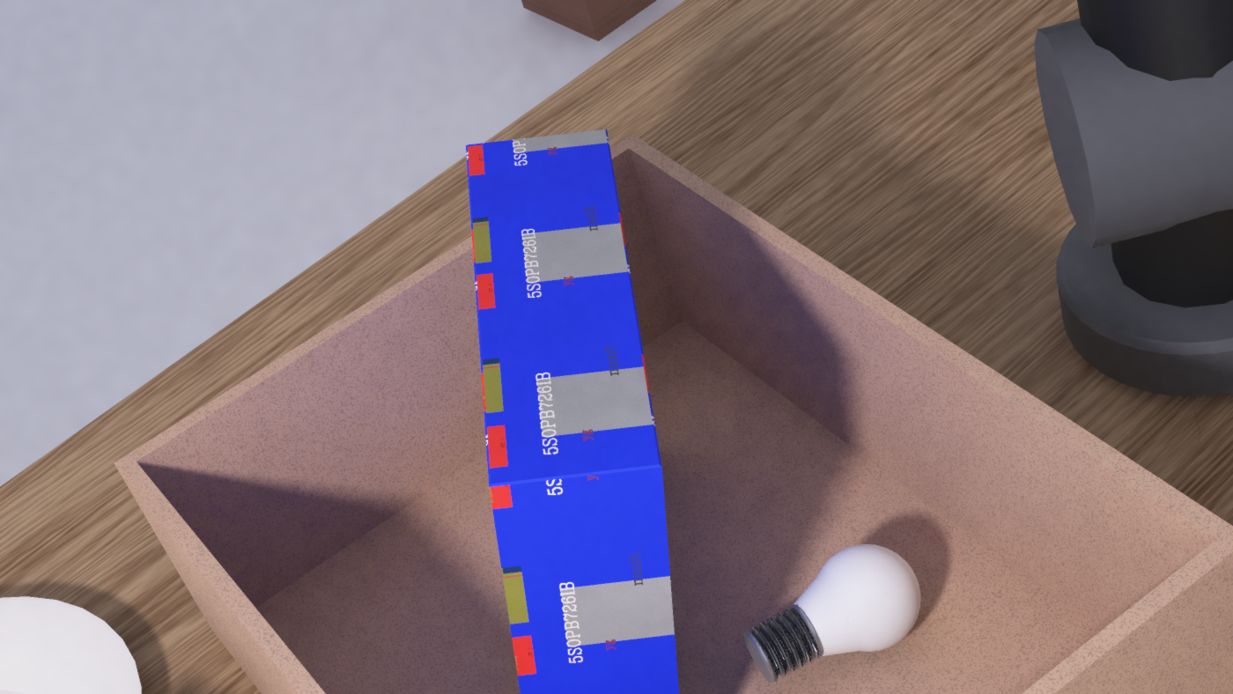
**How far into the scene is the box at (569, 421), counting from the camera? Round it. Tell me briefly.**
0.76 m from the camera.

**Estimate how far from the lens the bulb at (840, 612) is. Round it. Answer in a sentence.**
It's 0.88 m away.

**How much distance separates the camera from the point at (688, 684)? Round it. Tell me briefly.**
Around 0.91 m.

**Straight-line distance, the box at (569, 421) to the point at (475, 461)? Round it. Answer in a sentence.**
I'd say 0.30 m.

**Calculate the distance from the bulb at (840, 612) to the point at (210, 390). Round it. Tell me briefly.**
Straight line: 0.44 m.

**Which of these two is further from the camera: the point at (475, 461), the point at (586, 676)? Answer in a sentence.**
The point at (475, 461) is the farther one.

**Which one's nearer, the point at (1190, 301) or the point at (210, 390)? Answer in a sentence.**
The closer one is the point at (1190, 301).

